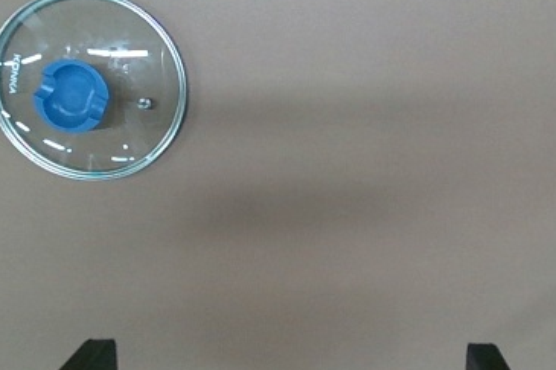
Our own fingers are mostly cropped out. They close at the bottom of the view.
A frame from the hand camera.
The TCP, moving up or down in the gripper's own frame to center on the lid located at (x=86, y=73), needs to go 8.0 cm up.
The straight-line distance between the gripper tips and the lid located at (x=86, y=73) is 40.8 cm.
